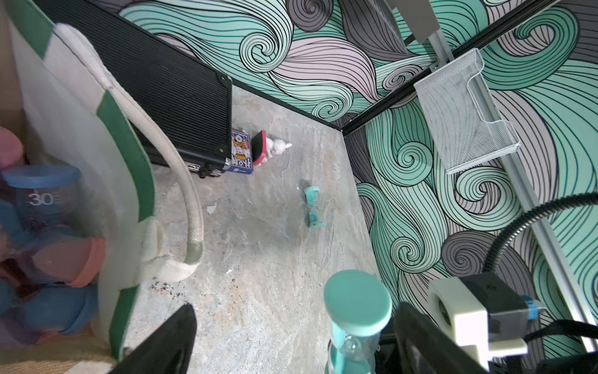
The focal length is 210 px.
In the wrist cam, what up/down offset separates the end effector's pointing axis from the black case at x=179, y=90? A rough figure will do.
Up 7cm

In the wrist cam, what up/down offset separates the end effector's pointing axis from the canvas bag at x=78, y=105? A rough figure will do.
Up 7cm

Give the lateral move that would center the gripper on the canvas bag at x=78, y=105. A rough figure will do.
Left 16cm

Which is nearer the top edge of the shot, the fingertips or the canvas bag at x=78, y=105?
The canvas bag at x=78, y=105

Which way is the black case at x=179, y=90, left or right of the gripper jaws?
Left

